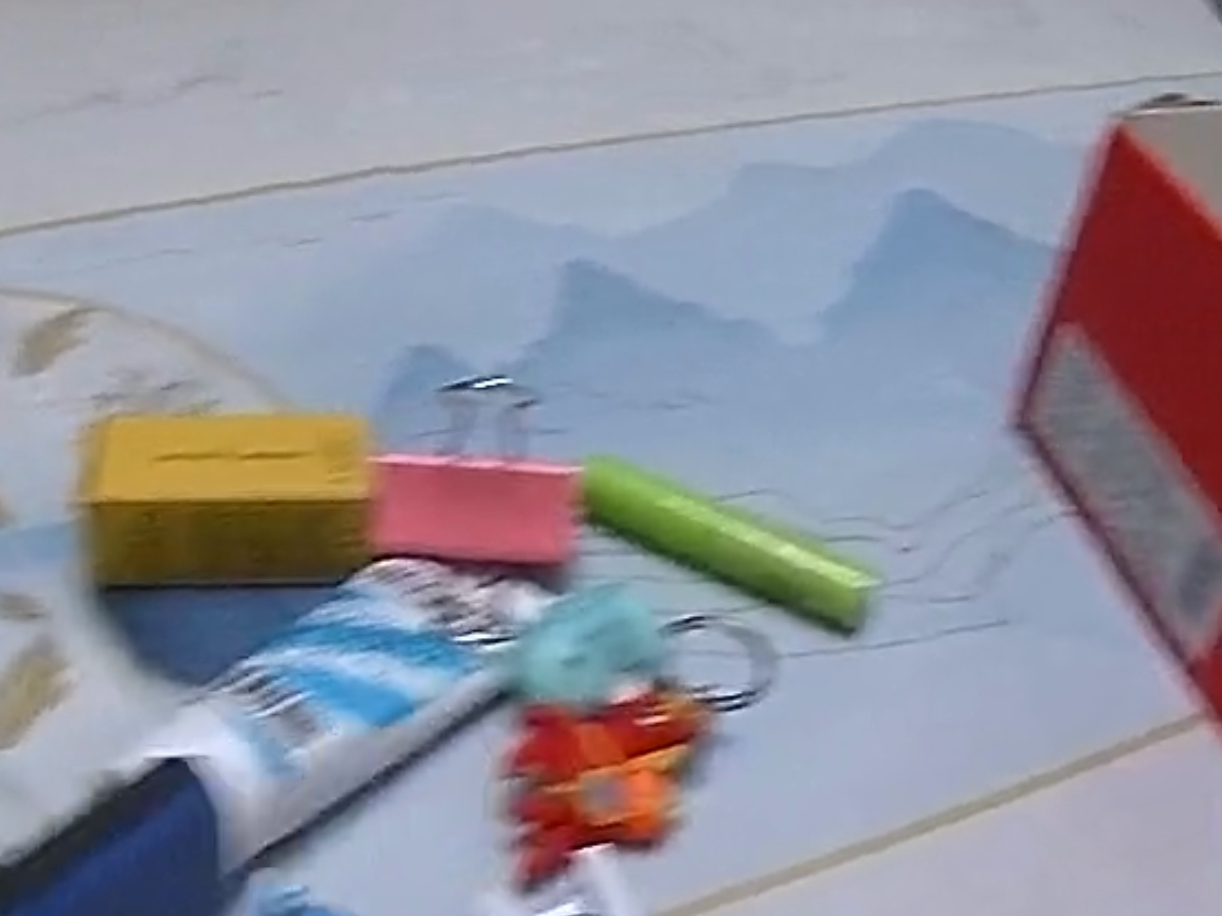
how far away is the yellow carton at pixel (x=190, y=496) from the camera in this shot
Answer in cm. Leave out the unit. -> 38.7
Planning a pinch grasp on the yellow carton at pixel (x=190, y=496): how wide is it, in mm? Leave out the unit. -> 42
